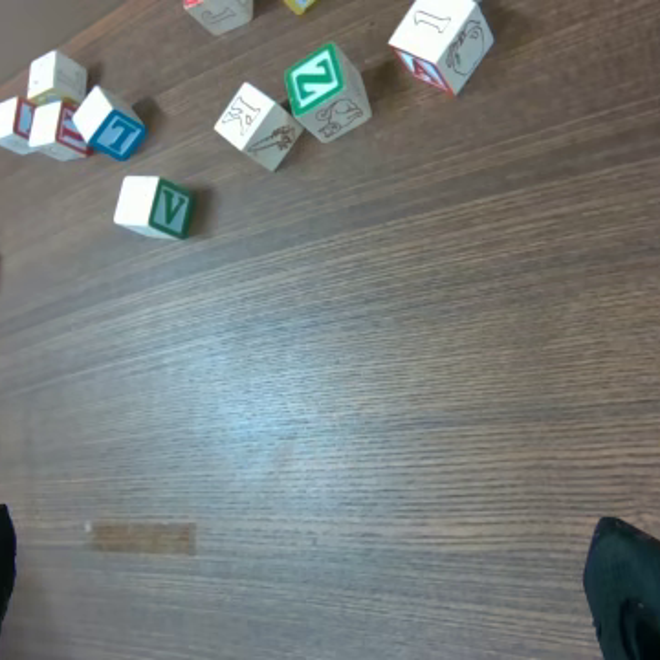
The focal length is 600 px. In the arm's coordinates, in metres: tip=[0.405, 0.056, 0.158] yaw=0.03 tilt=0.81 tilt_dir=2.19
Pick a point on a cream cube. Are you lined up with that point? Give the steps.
Cream cube: pixel (259, 127)
Spot straight below the gripper: (514, 496)
Gap right in the picture ≈ -0.107 m
Gap up in the picture ≈ 0.179 m
Picture right, in the arm's axes = (cos(yaw), sin(yaw)) = (cos(0.03), sin(0.03)) = (1.000, 0.030)
Picture up, in the arm's axes = (-sin(yaw), cos(yaw)) = (-0.030, 1.000)
Move = gap right · picture right + gap up · picture up = -0.107 · (1.000, 0.030) + 0.179 · (-0.030, 1.000) = (-0.112, 0.176) m
Target = tip + move = (0.405, 0.056) + (-0.112, 0.176) = (0.293, 0.232) m
Length of the move = √((-0.112)² + 0.176²) = 0.209 m
Lined up (within 0.02 m)? 0.209 ≥ 0.02, so no
